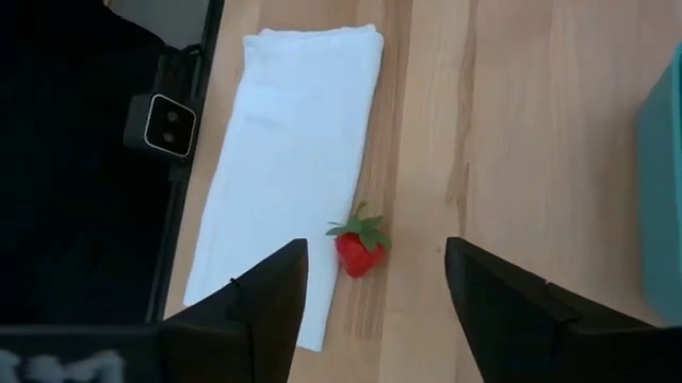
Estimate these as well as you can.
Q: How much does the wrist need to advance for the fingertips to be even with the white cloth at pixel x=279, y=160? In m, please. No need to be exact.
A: Approx. 0.17 meters
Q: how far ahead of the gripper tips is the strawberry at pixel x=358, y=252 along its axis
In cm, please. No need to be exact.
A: Approx. 9 centimeters
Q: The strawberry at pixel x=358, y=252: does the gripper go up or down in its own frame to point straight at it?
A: Down
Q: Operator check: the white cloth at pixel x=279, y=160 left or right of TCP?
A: Left
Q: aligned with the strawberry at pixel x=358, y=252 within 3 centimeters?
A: No
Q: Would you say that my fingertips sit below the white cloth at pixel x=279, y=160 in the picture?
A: Yes
